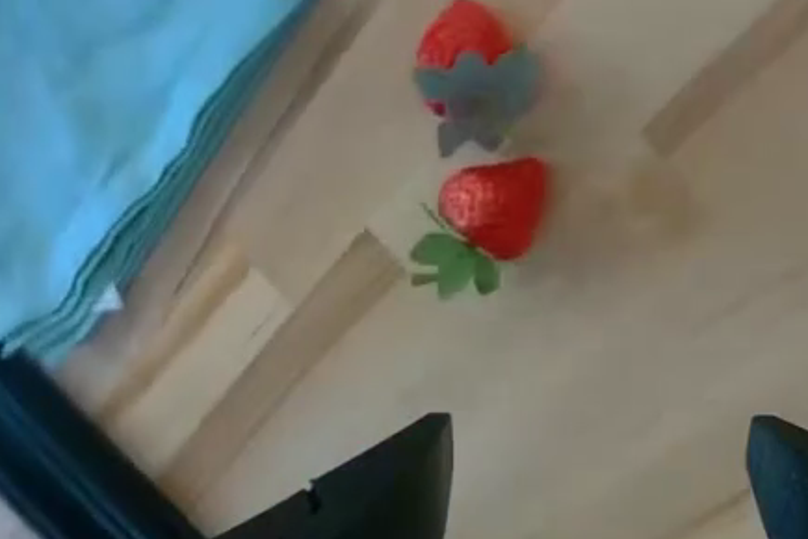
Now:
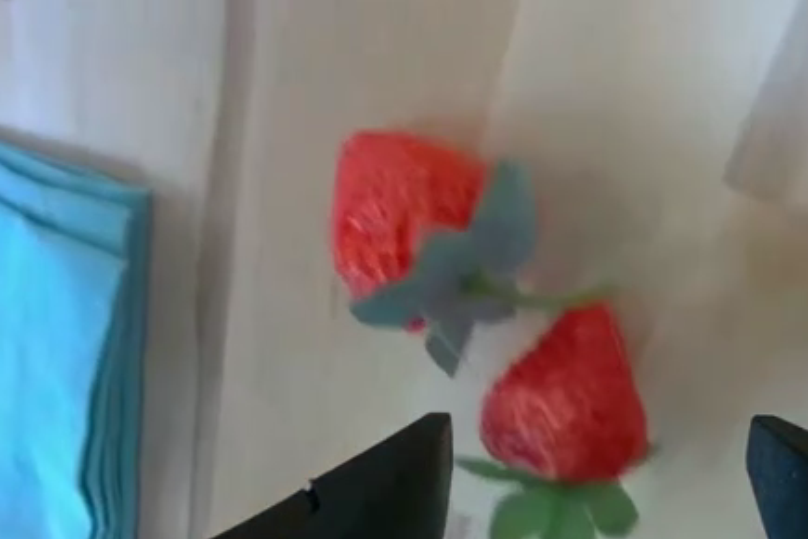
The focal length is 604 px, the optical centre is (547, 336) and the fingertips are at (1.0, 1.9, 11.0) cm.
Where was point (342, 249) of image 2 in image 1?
[425, 41]
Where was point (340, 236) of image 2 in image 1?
[428, 37]
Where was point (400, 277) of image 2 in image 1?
[444, 71]
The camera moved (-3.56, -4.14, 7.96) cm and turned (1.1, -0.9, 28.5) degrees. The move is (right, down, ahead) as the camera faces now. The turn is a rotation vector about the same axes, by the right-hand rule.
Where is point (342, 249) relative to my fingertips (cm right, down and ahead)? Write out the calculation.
Same point in image 1: (425, 41)
Lens distortion: small
With the camera's turn undone = (425, 41) rotated by (-1.1, 0.9, -28.5) degrees = (314, 146)
Shift in y = 146 - 249 = -103 px
Pixels from centre = 146 - 336 = -190 px
Depth = (focal length · move down - pixels from centre · move ahead) / shift = (604 · (-4.14) - (-190) · 7.96) / (-103) = (-2500.56 - (-1512.4)) / (-103) = -988.16 / (-103) = 9.6 cm
Right of the camera = (x - centre x) · depth / focal length = (342 - 547) · 9.6 / 604 = -3.3 cm
Down from the camera = (y - centre y) · depth / focal length = (249 - 336) · 9.6 / 604 = -1.4 cm
From the fingertips = (right, down, depth) - fingertips = (-3.3, -1.4, 9.6) - (1.0, 1.9, 11.0) = (-4.3, -3.3, -1.4) cm
Between the fingers? no
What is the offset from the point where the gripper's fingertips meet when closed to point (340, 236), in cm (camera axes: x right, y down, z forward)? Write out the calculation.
Same point in image 1: (428, 37)
Lens distortion: small
With the camera's turn undone = (428, 37) rotated by (-1.1, 0.9, -28.5) degrees = (315, 141)
Shift in y = 141 - 236 = -95 px
Pixels from centre = 141 - 336 = -195 px
Depth = (focal length · move down - pixels from centre · move ahead) / shift = (604 · (-4.14) - (-195) · 7.96) / (-95) = (-2500.56 - (-1552.2)) / (-95) = -948.36 / (-95) = 10.0 cm
Right of the camera = (x - centre x) · depth / focal length = (340 - 547) · 10.0 / 604 = -3.4 cm
Down from the camera = (y - centre y) · depth / focal length = (236 - 336) · 10.0 / 604 = -1.7 cm
From the fingertips = (right, down, depth) - fingertips = (-3.4, -1.7, 10.0) - (1.0, 1.9, 11.0) = (-4.4, -3.6, -1.0) cm
Between the fingers? no
